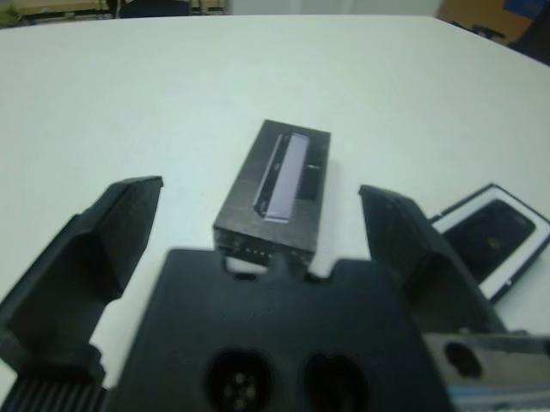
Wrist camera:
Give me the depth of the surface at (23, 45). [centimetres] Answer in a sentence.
The camera sees the surface at (23, 45) at a depth of 32.4 cm.
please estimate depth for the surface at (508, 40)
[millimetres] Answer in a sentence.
The range from the camera to the surface at (508, 40) is 1468 mm.
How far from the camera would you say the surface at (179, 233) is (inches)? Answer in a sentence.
The surface at (179, 233) lies at roughly 6.2 in from the camera.
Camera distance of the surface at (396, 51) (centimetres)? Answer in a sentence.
Measured from the camera, the surface at (396, 51) is 43.1 cm away.
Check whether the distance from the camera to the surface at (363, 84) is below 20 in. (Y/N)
Y
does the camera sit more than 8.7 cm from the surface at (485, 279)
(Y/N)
Y
